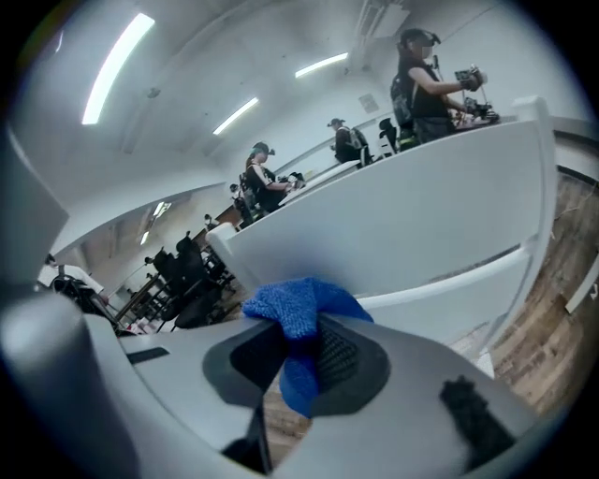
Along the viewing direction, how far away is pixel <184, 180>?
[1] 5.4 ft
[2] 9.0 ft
[2]

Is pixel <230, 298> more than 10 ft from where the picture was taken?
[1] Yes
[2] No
[2]

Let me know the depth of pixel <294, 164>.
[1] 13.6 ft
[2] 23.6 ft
[1]

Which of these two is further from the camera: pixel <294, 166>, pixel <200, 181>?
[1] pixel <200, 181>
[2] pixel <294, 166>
[2]

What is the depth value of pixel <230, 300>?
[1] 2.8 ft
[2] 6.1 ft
[2]

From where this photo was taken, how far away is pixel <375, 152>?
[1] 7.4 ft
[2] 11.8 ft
[2]

